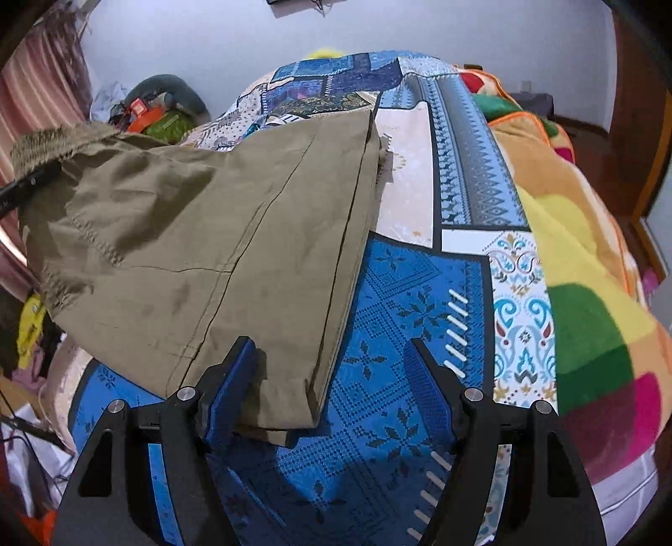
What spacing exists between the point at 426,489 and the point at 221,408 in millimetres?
92

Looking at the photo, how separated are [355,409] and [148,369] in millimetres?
112

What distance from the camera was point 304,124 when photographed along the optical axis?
264 mm

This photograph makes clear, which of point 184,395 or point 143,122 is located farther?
point 143,122

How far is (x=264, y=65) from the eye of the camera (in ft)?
3.685

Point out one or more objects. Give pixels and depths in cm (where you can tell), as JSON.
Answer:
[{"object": "bright multicoloured blanket", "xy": [588, 294]}, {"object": "raised waistband", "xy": [55, 143]}, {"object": "blue patchwork bedspread", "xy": [399, 318], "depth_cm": 14.5}]

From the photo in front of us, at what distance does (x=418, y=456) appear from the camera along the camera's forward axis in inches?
3.56

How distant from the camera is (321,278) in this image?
14.8 cm

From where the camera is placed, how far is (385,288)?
159 millimetres

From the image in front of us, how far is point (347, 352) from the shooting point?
13.2 centimetres

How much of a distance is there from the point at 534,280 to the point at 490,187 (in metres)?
0.113

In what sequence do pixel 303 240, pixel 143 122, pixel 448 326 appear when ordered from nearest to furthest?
pixel 448 326 < pixel 303 240 < pixel 143 122

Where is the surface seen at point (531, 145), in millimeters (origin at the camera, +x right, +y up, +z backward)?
(263, 172, -226)

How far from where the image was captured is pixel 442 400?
0.233ft

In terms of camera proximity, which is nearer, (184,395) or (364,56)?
(184,395)

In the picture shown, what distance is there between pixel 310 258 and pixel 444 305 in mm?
88

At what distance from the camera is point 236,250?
16.0 centimetres

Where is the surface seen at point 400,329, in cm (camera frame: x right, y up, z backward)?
(4.0, -2.9, -14.0)
